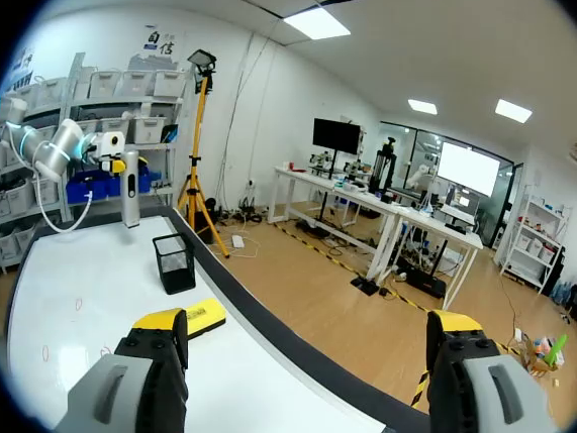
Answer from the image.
**Question:** how far between the surface at 320,221 and the surface at 338,118
No need to be exact.
**Answer:** approx 2.4 metres

**Question:** which is deeper the surface at 347,91 or the surface at 462,242
**Answer:** I'd go with the surface at 347,91.

**Question:** Which is nearer in depth, the surface at 338,118 or the surface at 308,309?
**Answer:** It's the surface at 308,309.

